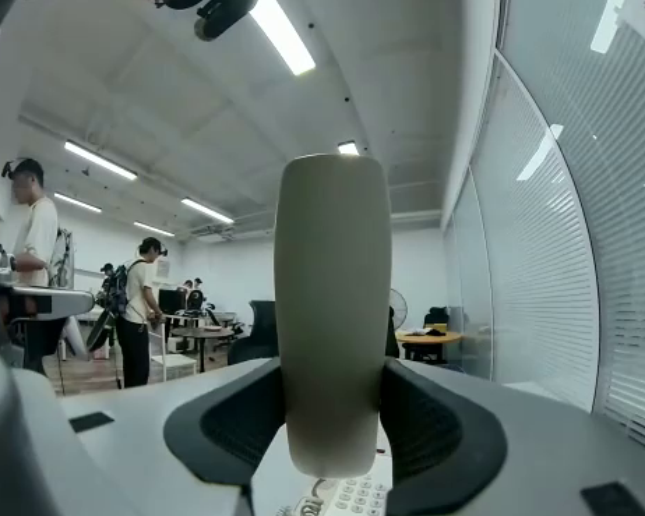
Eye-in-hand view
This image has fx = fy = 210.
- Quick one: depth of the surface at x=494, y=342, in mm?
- about 1265 mm
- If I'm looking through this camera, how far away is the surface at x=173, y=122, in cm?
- about 263.0 cm
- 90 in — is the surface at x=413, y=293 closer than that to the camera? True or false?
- false
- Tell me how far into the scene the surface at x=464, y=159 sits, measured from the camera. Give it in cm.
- about 167.9 cm
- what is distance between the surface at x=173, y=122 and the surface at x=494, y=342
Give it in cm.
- about 480.7 cm
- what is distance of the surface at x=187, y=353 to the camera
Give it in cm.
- about 360.9 cm
